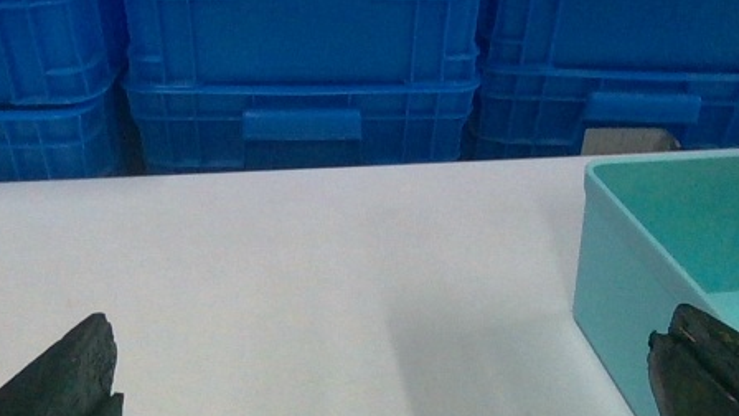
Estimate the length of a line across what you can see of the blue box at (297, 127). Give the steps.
True size ≈ 28.9 cm
Endpoints: (139, 129), (463, 126)
Apparent size = sqrt((463 - 139)^2 + (129 - 126)^2) = 324 px
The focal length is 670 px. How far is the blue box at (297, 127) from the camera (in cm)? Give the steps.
Depth = focal length * true size / apparent size = 670 * 28.9 / 324 = 59.8 cm
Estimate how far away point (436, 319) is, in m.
0.406
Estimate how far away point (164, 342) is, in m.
0.391
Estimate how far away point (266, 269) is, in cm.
44.8
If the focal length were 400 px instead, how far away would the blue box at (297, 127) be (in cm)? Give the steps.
Depth = focal length * true size / apparent size = 400 * 28.9 / 324 = 35.7 cm
